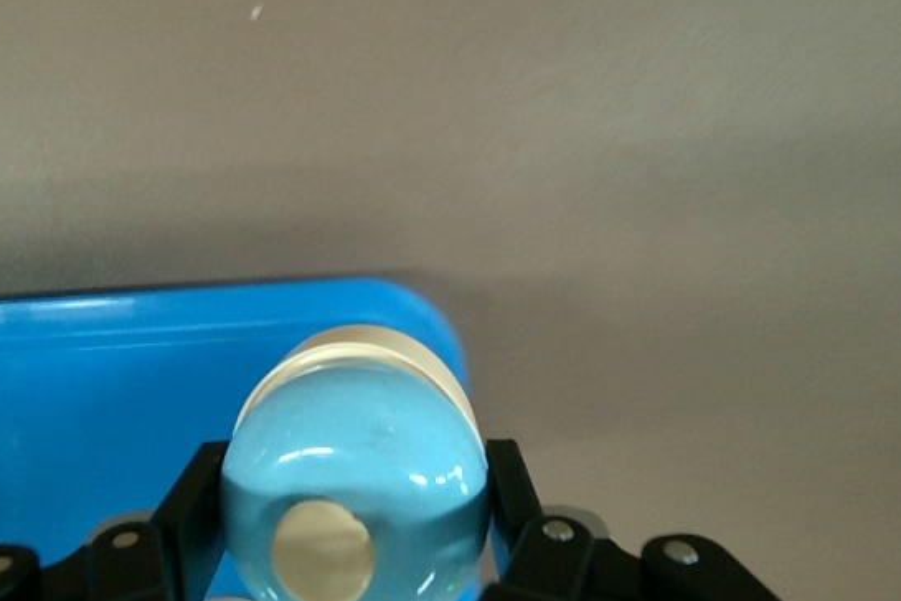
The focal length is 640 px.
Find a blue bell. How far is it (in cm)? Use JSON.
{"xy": [350, 504], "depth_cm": 11.7}
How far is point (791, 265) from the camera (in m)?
0.25
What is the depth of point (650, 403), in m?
0.26
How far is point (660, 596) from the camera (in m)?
0.10
